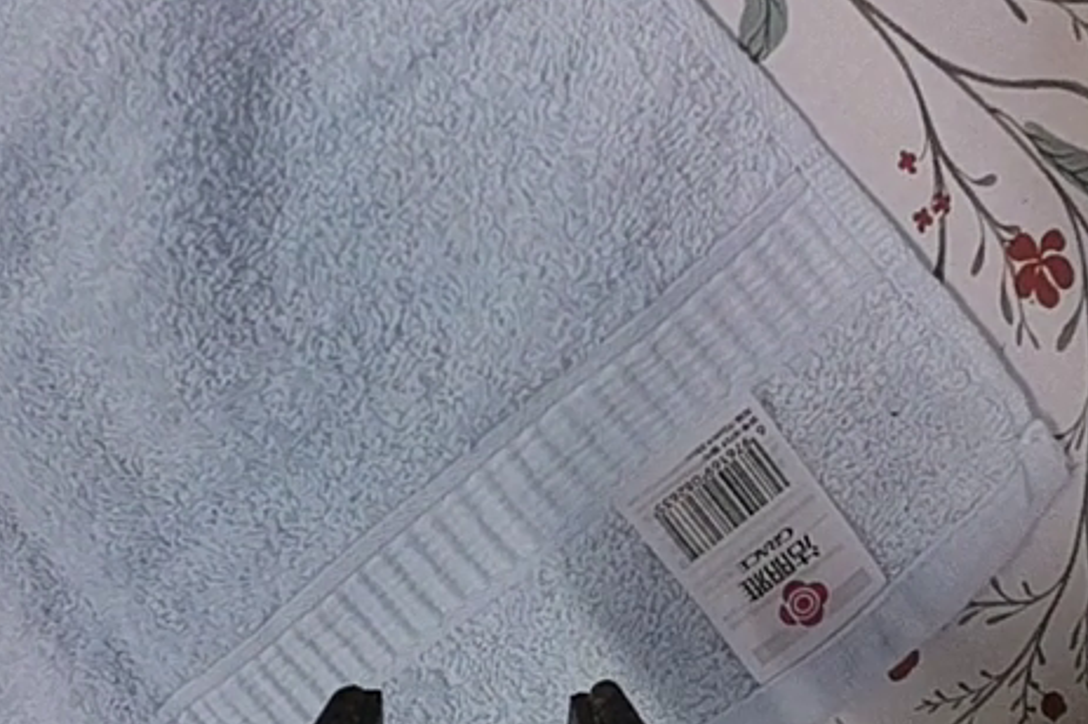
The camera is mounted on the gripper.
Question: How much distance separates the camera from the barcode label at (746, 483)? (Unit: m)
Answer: About 0.133 m.

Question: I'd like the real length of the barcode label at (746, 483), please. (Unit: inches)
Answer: About 0.9 in.

